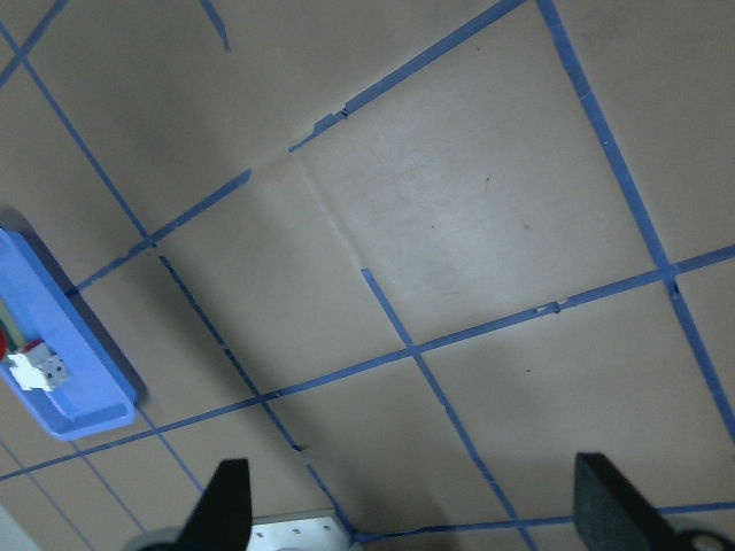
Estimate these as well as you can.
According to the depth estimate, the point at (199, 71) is fifty centimetres from the camera.
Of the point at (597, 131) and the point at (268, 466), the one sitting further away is the point at (268, 466).
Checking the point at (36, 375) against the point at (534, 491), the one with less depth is the point at (534, 491).
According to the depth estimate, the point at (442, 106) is forty-four centimetres from the camera.
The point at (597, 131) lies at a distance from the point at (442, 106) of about twelve centimetres.
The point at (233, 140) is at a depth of fifty-three centimetres.
